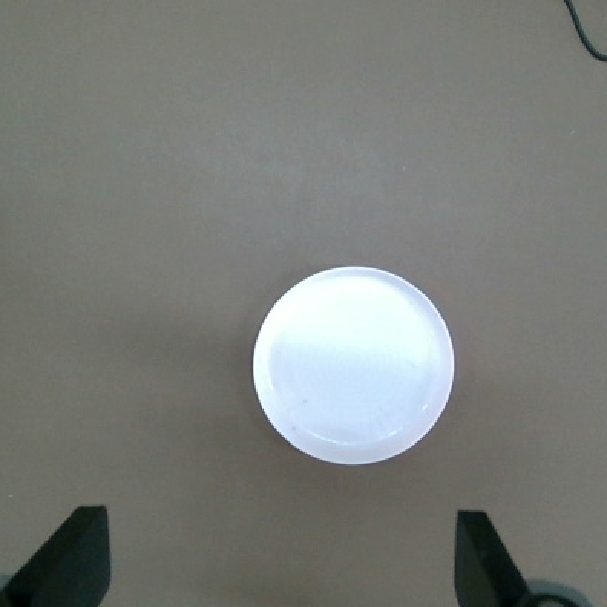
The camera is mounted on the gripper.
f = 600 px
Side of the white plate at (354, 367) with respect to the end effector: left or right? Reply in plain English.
I'm going with right.
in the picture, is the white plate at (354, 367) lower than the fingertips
No.
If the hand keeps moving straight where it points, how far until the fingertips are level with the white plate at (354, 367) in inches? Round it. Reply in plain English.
About 16 inches, forward only.
